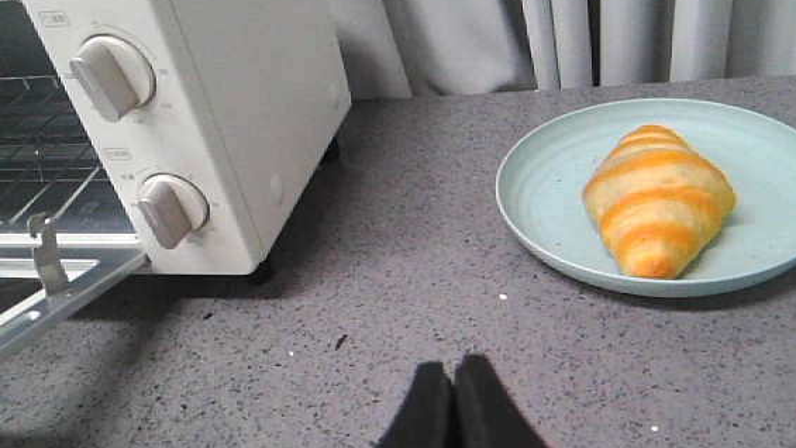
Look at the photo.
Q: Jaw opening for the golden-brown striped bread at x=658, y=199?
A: About 7.8 cm across.
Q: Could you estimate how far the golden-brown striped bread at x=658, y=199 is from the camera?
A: Estimated at 37.8 cm.
